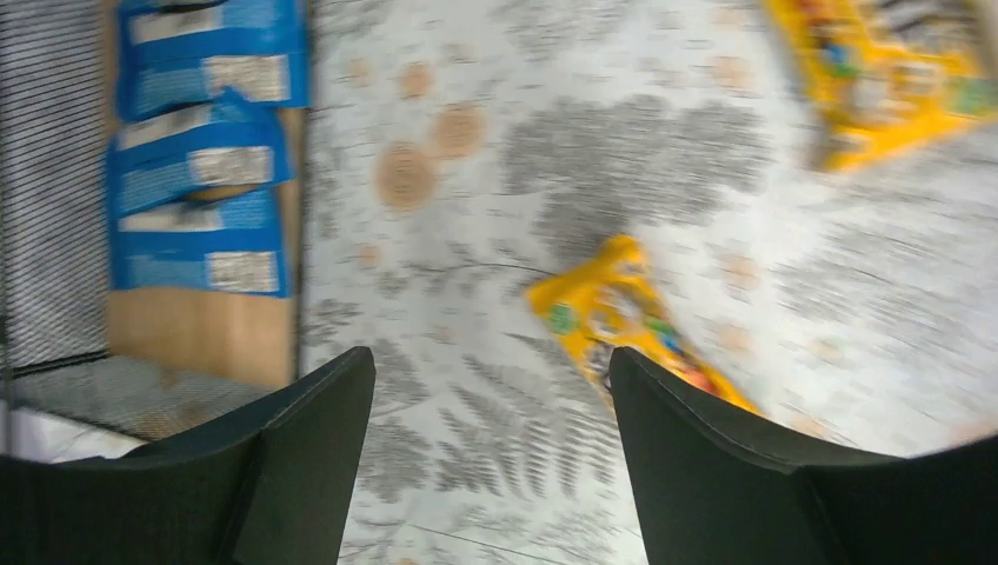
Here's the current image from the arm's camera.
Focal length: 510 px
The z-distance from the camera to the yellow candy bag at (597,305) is 24.8 centimetres.
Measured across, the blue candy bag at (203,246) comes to 5.4 centimetres.
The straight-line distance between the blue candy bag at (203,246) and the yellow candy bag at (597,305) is 23.5 centimetres.
